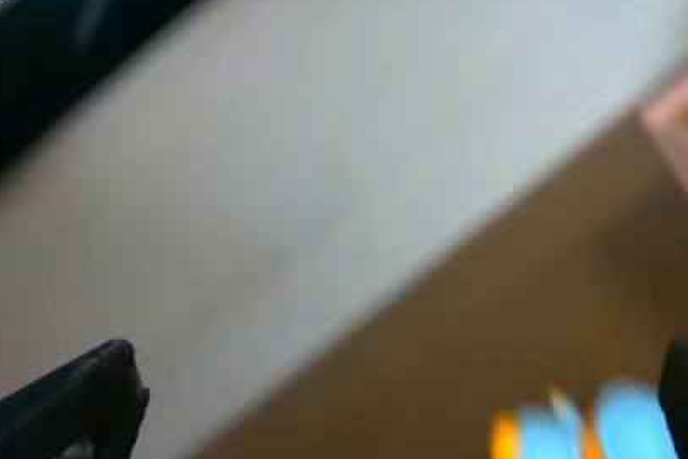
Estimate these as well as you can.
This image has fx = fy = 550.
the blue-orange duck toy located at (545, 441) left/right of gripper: right
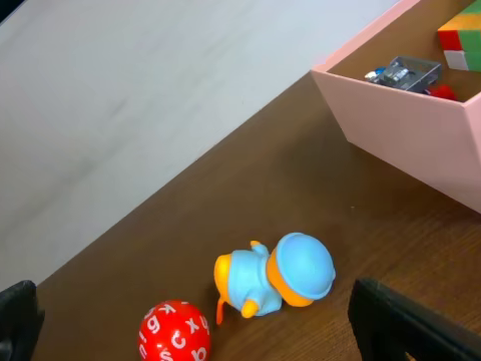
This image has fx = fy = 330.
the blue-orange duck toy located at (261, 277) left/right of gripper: right
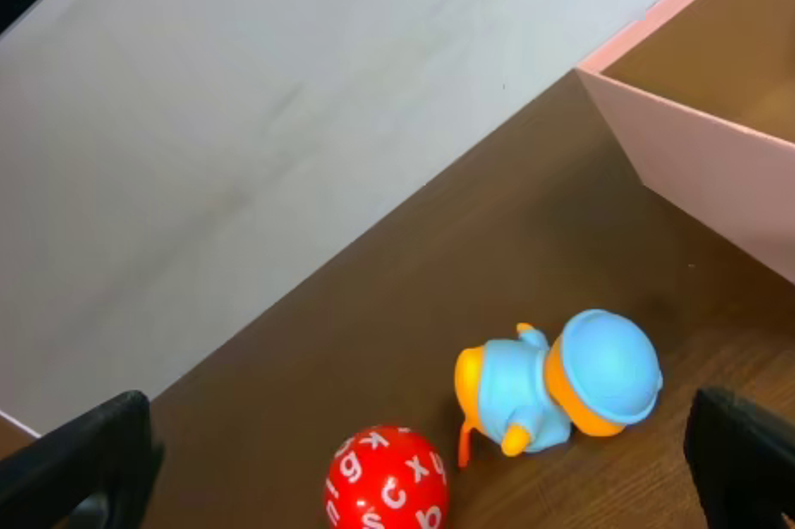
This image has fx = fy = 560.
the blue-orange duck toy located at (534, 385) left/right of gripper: right
